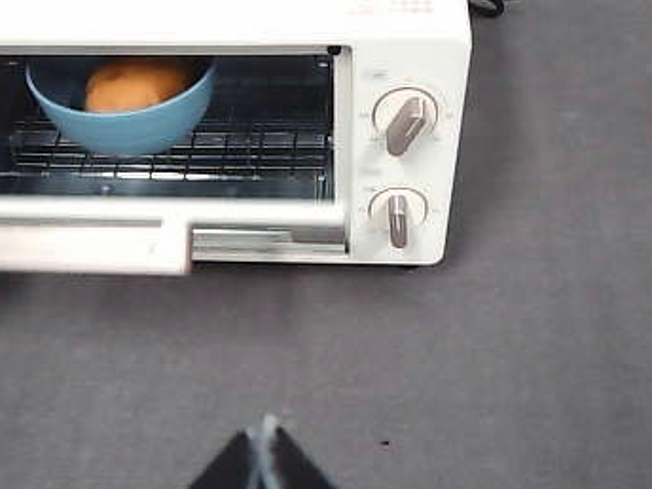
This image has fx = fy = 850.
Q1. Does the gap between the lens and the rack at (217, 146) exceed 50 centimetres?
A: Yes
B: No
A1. A

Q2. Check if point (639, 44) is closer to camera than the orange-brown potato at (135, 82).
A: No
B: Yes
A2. A

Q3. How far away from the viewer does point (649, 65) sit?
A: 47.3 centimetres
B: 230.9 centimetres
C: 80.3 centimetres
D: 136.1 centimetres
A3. C

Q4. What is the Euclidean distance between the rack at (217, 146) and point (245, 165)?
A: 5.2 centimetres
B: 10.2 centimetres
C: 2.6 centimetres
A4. C

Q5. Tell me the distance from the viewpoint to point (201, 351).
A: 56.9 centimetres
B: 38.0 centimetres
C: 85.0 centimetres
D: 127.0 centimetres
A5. A

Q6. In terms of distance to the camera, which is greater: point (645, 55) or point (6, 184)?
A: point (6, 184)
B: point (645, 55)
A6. B

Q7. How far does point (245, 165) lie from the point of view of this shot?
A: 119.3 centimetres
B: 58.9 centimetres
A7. B

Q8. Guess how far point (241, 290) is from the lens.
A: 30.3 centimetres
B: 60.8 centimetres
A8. B

